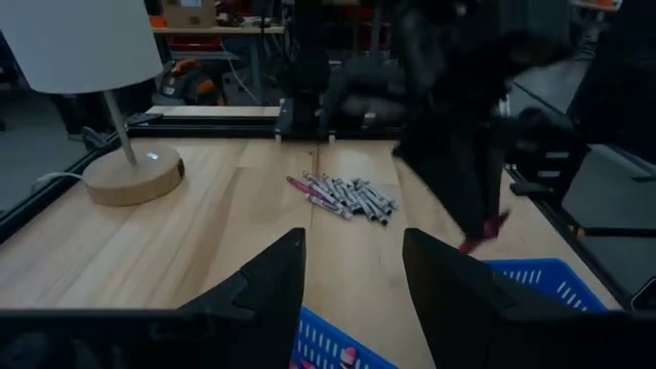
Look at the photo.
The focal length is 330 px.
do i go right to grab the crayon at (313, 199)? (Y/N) N
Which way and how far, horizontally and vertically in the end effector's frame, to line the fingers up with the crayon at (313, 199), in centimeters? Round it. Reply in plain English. To center the crayon at (313, 199) on the tool axis, the gripper moves 4 cm to the left and 13 cm down.
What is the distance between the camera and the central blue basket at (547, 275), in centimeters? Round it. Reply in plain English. About 32 cm from the camera.
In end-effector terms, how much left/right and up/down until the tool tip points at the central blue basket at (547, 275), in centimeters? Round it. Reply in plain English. Adjust 20 cm to the right and 14 cm down.
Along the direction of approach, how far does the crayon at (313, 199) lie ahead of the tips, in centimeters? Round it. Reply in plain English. Around 36 cm to go.
